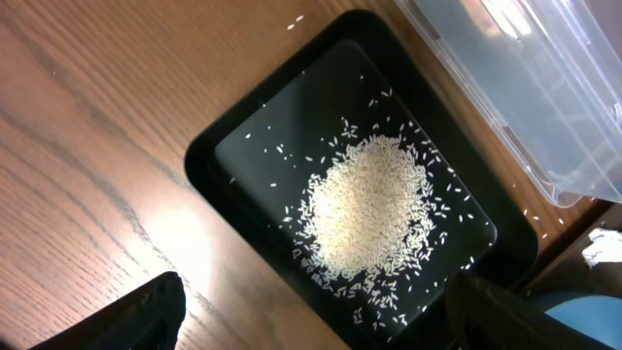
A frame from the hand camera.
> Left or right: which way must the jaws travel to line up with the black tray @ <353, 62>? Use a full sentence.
The side of the gripper that the black tray @ <353, 62> is on is the right.
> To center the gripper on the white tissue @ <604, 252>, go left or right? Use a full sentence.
To grasp the white tissue @ <604, 252>, the jaws have to slide right.
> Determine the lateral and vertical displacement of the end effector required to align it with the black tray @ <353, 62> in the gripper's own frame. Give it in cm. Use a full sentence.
The sideways and vertical offset from the gripper's axis to the black tray @ <353, 62> is 3.5 centimetres right and 4.0 centimetres up.
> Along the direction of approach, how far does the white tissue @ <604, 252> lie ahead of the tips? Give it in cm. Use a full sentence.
Ignoring sideways offset, the white tissue @ <604, 252> is ahead of the fingertips along the gripper's axis by 18.9 centimetres.
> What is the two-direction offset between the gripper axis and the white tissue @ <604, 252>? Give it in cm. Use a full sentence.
In the gripper's own frame, pointing the fingers straight at the white tissue @ <604, 252> calls for a shift of 30.6 centimetres right and 14.4 centimetres down.
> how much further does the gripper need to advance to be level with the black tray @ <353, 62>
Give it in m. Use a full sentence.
In the gripper's forward direction, the gap from the tips to the black tray @ <353, 62> measures 0.217 metres.
